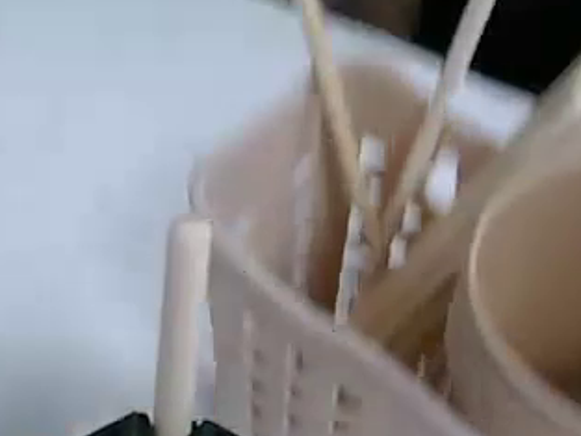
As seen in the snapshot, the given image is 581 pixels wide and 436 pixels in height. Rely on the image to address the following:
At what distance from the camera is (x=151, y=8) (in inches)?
20.41

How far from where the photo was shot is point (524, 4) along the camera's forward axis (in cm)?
81.7

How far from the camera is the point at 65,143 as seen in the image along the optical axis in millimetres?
450

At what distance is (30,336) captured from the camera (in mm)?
378

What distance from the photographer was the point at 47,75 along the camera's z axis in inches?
18.95

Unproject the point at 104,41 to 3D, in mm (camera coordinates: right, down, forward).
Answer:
(-110, -104, 499)

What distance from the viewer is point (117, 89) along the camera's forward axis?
1.562 feet

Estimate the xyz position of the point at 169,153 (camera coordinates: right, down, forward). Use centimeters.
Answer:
(-6.5, -3.5, 44.9)

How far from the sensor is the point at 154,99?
0.473 m

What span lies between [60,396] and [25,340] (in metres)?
0.035

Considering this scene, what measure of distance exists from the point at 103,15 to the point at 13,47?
0.188 feet

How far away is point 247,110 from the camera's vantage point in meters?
0.472

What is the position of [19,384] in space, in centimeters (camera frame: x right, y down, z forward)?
(-12.2, 7.5, 36.2)

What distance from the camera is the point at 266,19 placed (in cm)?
51.7
